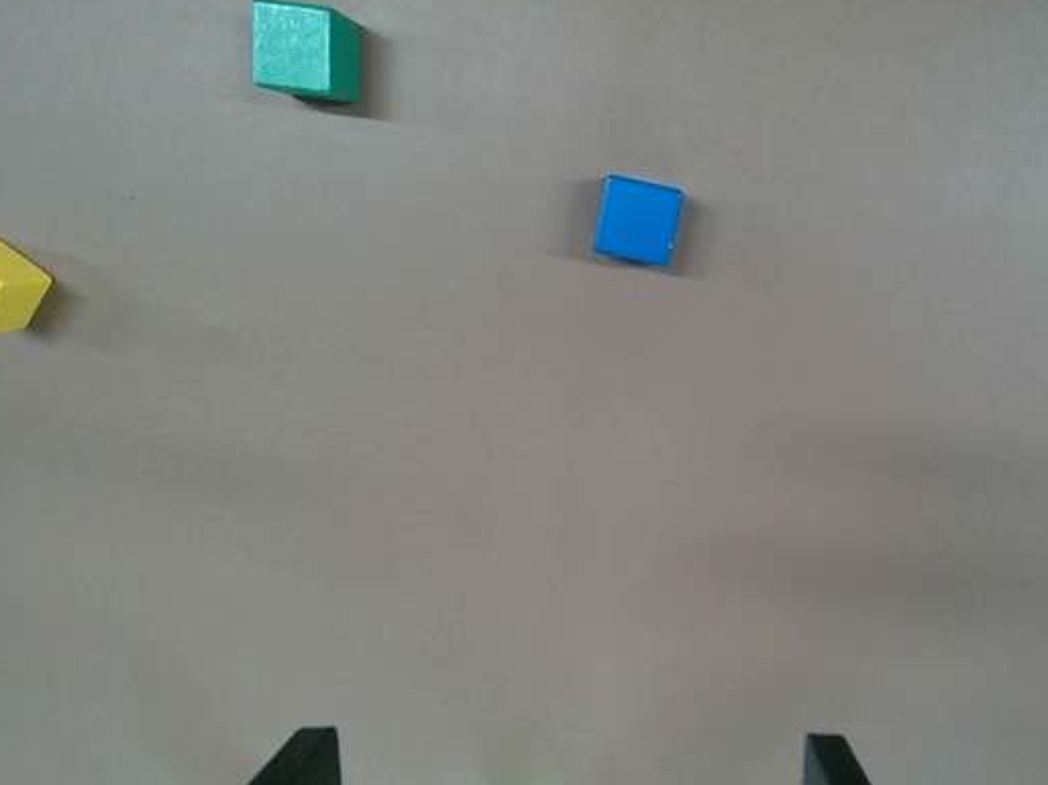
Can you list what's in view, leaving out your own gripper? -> Green, blue and yellow blocks on a plain grey surface
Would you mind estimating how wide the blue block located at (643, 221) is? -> 53 mm
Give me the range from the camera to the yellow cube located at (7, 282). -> 535 mm
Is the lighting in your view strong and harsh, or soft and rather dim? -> Soft and rather dim
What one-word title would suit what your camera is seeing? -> Blocks
